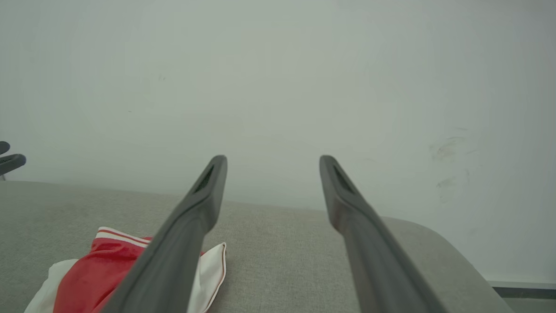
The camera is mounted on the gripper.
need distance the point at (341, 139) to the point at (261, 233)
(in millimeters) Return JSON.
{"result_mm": 332}
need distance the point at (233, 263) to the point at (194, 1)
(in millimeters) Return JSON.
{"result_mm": 573}
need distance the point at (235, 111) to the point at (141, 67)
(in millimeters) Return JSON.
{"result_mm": 274}
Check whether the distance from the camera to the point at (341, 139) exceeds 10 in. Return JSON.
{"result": true}
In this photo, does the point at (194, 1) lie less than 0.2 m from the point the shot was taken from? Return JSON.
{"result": false}
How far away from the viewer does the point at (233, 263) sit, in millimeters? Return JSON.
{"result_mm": 321}
